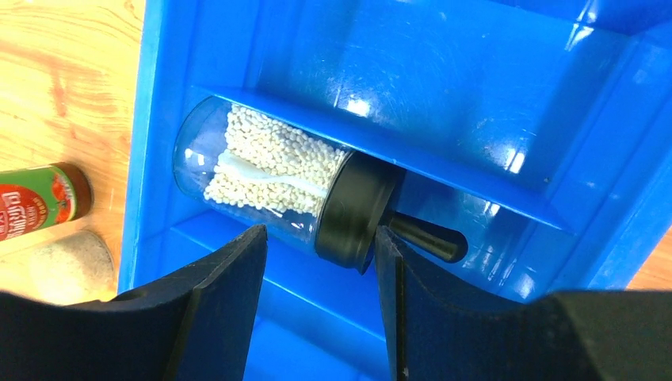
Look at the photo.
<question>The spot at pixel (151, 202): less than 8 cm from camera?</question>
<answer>No.</answer>
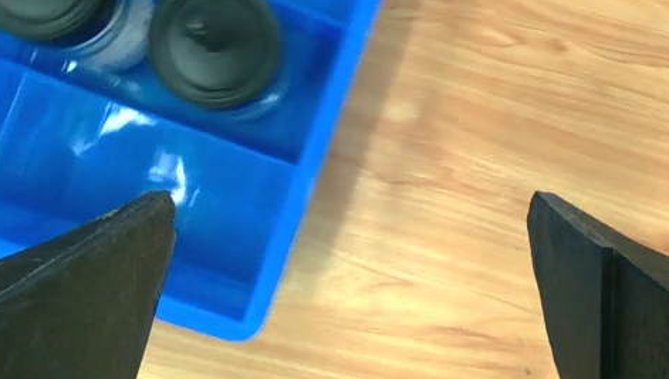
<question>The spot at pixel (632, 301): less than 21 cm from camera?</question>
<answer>Yes.</answer>
